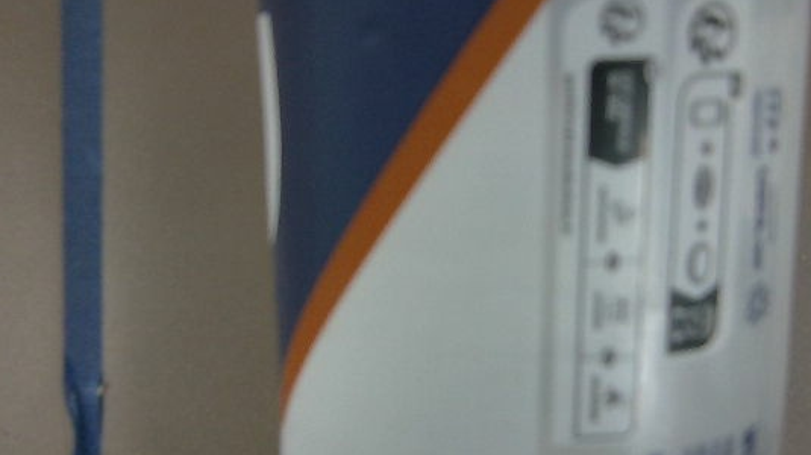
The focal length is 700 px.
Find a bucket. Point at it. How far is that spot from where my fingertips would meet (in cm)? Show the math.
Where the fingertips would meet: pixel (504, 434), depth ~ 16.0 cm
Bucket: pixel (534, 20), depth ~ 7.0 cm
Forward = object depth - fingertip depth = 7.0 - 16.0 = -9.0 cm
Right of the fingertips ~ -0.4 cm
Down from the fingertips ~ -7.4 cm
Straight-line distance = sqrt(forward**2 + right**2 + down**2) = sqrt((-9.0)**2 + (-0.4)**2 + (-7.4)**2) = 11.7 cm
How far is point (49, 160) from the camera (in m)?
0.168
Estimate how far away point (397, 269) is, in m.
0.076
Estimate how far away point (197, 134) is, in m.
0.167
